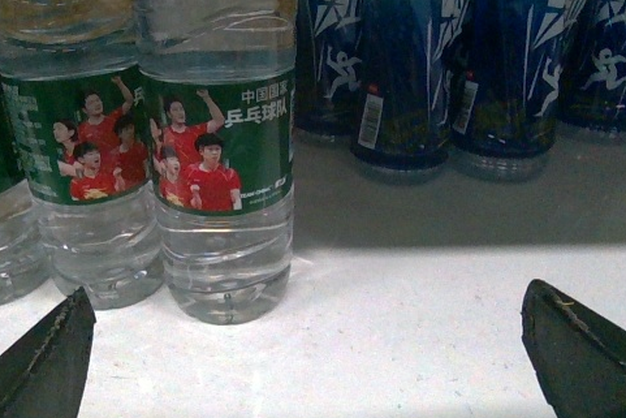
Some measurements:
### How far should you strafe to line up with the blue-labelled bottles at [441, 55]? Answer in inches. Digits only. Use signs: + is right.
+4.2

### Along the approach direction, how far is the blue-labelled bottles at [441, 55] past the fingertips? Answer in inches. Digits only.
9.7

